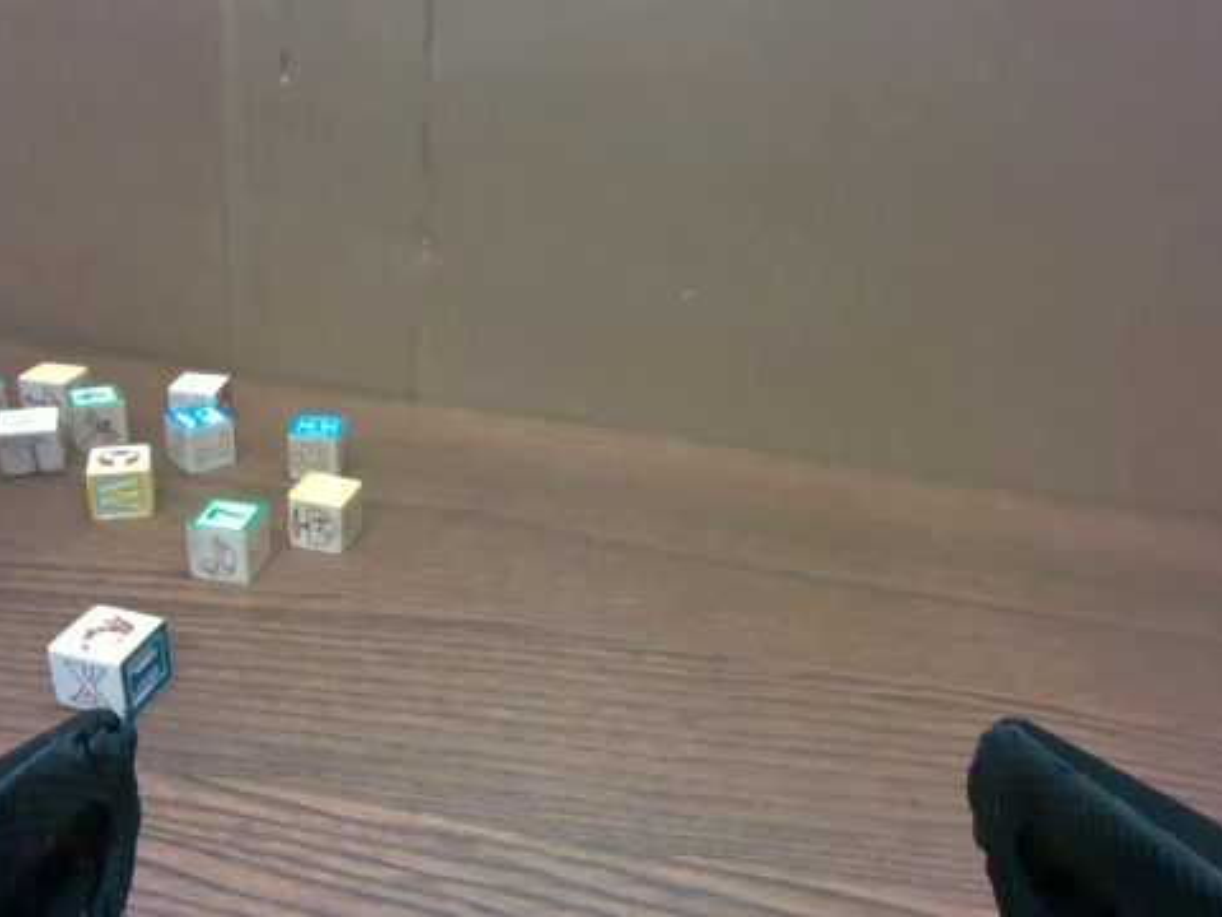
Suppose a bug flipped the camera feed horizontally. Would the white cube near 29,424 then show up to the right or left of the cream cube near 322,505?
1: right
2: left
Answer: 1
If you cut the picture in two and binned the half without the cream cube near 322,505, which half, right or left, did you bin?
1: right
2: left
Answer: 1
